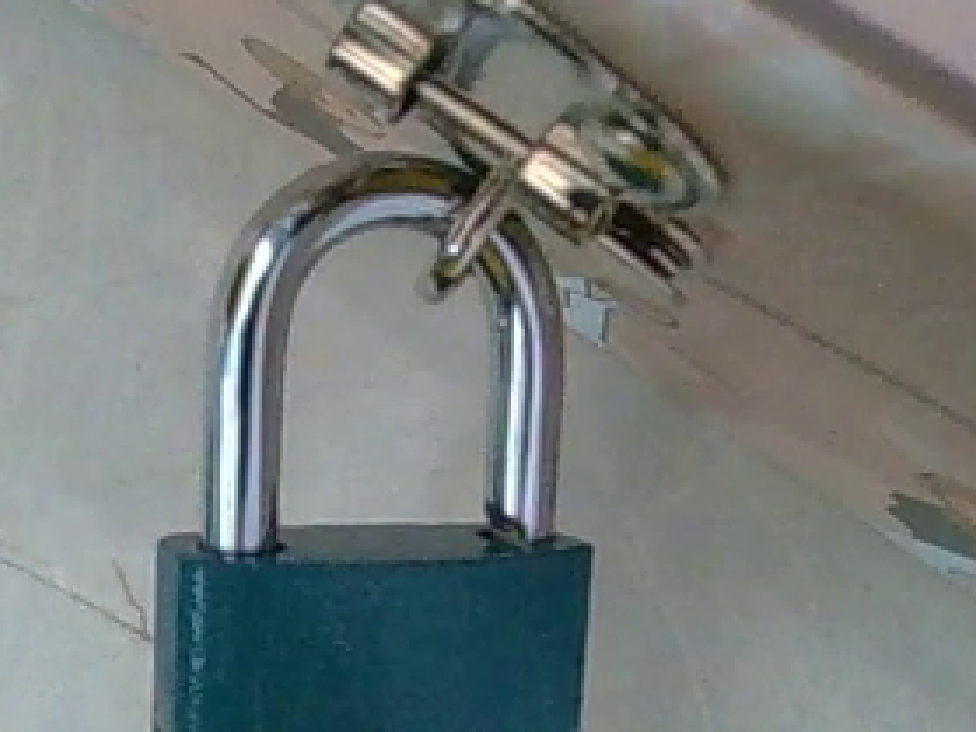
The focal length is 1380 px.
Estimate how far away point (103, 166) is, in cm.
14.0
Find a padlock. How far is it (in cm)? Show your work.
Location: (369, 684)
Edges: (160, 573), (590, 581)
Size in pixels = √((590 - 160)² + (581 - 573)²) = 430 px
Physical size ≈ 2.4 cm
Depth = focal length × physical size / size in pixels = 1380 × 2.4 / 430 = 7.7 cm
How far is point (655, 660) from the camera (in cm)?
12.6
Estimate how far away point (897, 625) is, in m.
0.123
